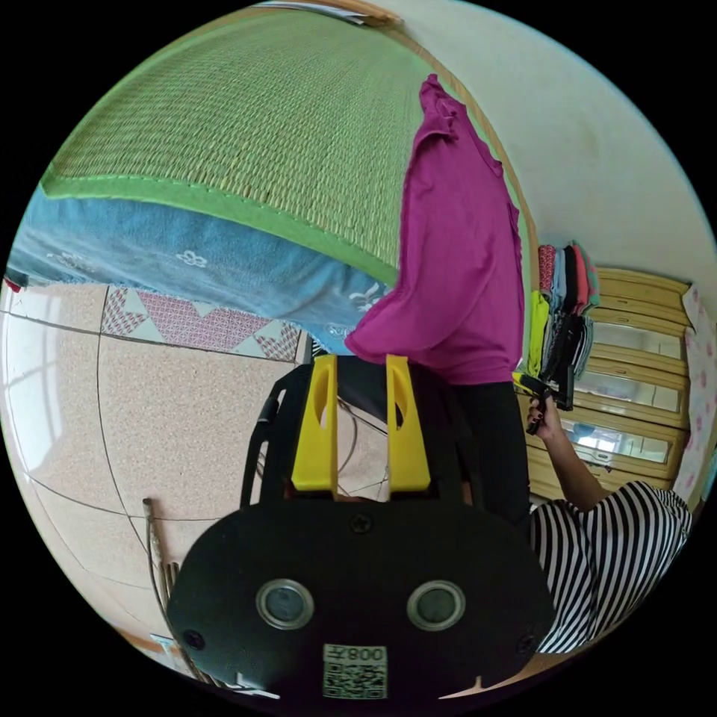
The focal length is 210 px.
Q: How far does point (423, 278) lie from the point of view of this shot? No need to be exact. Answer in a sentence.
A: From the viewpoint of this photo, point (423, 278) is 15 cm away.
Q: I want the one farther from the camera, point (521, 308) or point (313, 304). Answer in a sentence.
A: Of point (521, 308) and point (313, 304), the camera is farther from point (521, 308).
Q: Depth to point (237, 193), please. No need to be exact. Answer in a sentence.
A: Point (237, 193) is at a depth of 7 cm.
